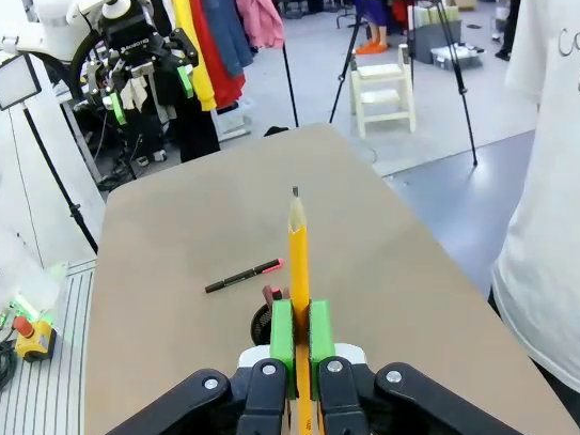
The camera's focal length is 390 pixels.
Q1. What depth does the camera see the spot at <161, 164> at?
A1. 2.95 m

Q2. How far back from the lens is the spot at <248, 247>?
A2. 0.68 m

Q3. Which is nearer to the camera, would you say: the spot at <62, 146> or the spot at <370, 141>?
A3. the spot at <62, 146>

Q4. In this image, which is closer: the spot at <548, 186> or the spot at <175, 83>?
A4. the spot at <548, 186>

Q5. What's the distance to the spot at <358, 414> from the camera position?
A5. 0.10 m

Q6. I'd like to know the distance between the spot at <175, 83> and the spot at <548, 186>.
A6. 1.78 m

